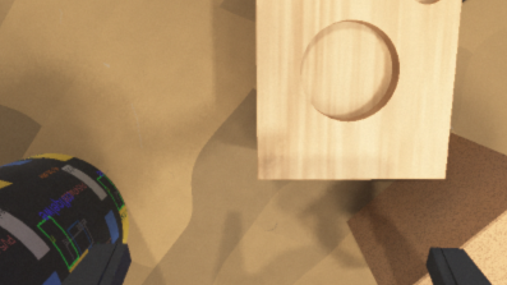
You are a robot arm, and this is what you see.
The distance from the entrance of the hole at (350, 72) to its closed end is 1.2 centimeters.
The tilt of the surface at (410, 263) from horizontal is 90°.
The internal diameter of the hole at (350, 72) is 4.3 centimeters.
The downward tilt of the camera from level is 79°.
